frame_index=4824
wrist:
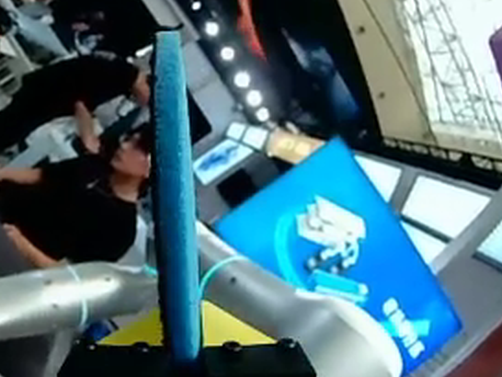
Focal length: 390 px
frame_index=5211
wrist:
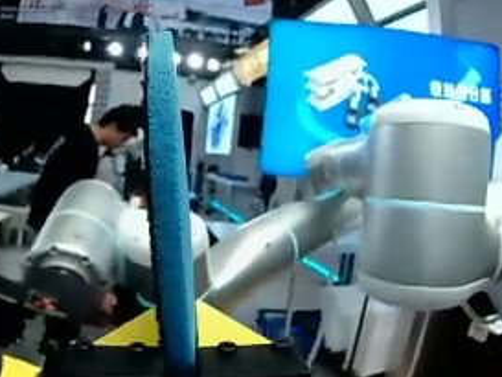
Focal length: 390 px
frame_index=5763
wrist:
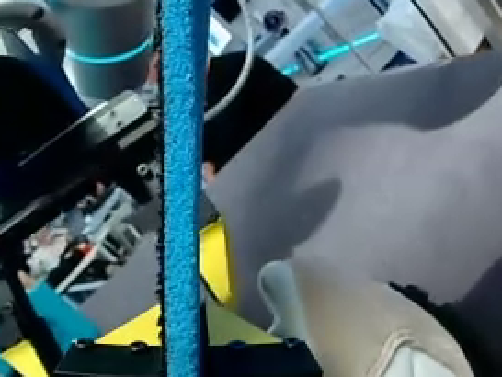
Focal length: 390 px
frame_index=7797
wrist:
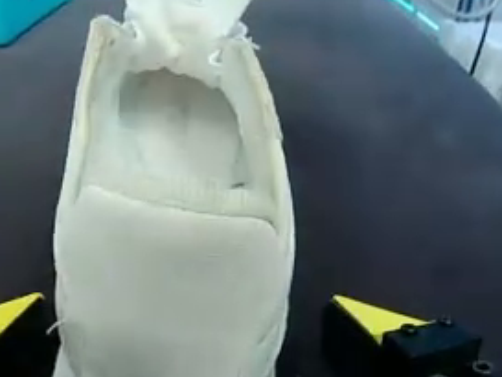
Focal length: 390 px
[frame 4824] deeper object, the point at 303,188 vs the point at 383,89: point at 383,89
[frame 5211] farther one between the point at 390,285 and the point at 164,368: point at 390,285
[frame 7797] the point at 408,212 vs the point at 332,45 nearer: point at 408,212
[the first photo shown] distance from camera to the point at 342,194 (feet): 5.1
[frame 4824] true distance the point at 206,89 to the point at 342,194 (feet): 15.1
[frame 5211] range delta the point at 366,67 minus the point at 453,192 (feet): 3.9
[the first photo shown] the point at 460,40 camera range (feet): 14.7
